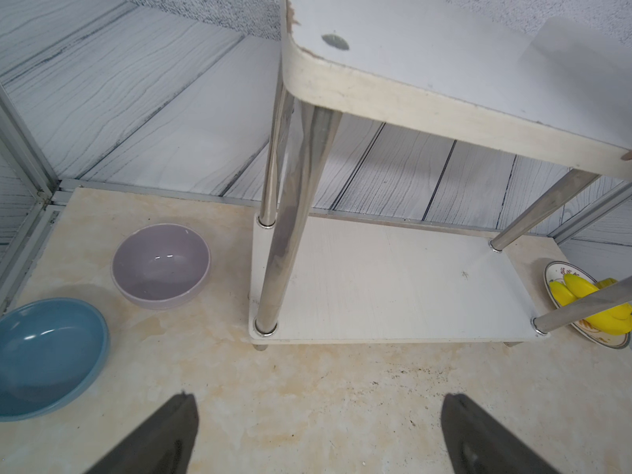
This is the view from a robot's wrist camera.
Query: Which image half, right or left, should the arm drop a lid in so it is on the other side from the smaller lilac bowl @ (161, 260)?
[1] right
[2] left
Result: 1
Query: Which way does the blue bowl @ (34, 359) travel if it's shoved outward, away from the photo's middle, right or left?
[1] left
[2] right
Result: 1
